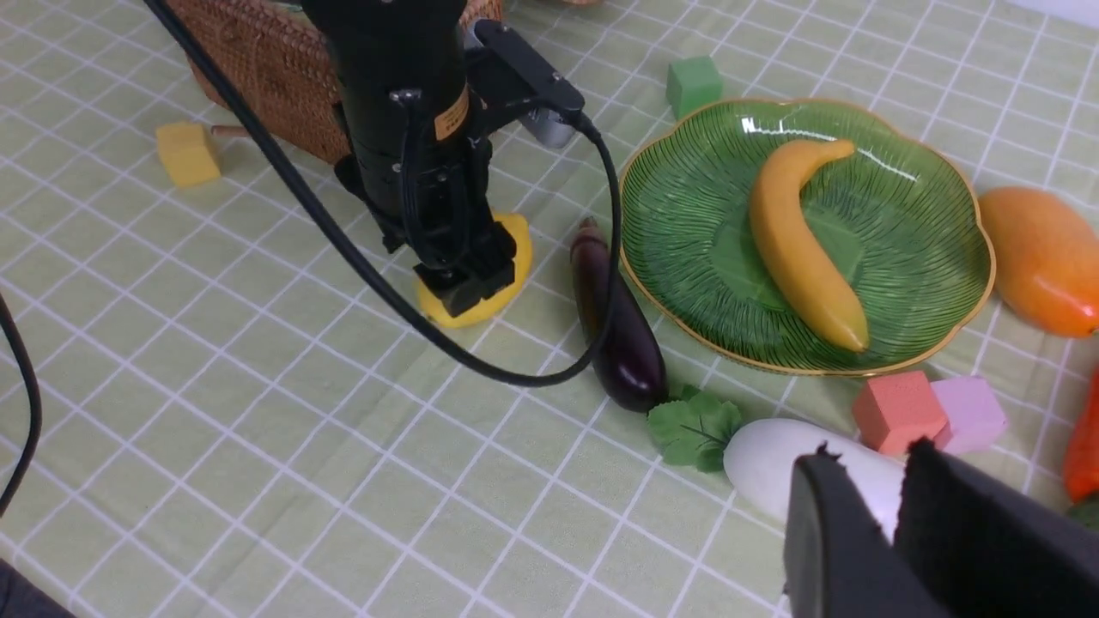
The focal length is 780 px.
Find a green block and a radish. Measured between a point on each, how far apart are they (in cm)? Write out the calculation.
Green block: at (695, 85), depth: about 62.1 cm
Radish: at (773, 456), depth: about 42.5 cm
Offset in the image plane: about 26.2 cm
Depth offset = 62.1 - 42.5 = 19.6 cm
Distance = sqrt(offset in the image plane^2 + depth offset^2) = sqrt(26.2^2 + 19.6^2) = 32.7 cm
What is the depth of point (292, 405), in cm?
50.3
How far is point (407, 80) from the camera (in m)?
0.317
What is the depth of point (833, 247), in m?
0.566
